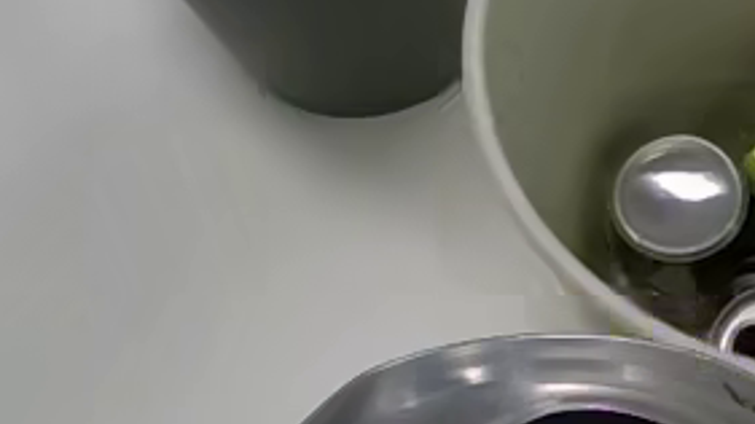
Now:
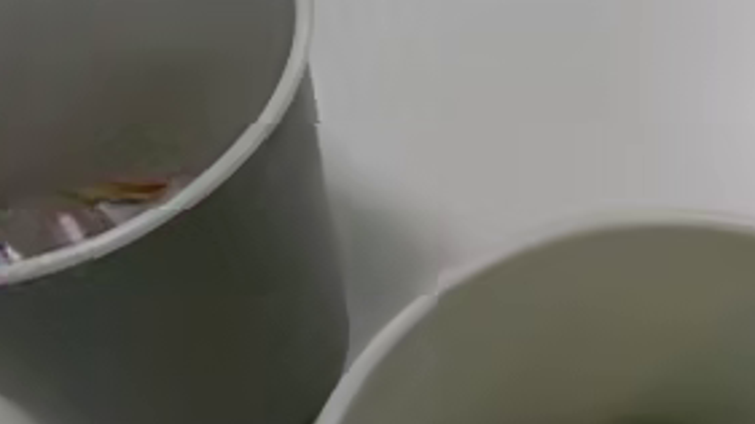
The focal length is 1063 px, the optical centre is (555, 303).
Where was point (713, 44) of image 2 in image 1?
out of view
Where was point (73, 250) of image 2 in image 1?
out of view
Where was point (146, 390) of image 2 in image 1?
out of view
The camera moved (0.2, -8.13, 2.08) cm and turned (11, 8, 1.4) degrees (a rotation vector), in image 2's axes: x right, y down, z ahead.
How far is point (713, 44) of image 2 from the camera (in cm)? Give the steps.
In image 1: out of view, so can't triangulate
Estimated depth ≈ 67.5 cm
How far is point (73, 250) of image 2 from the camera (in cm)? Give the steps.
In image 1: out of view, so can't triangulate
Estimated depth ≈ 32.5 cm
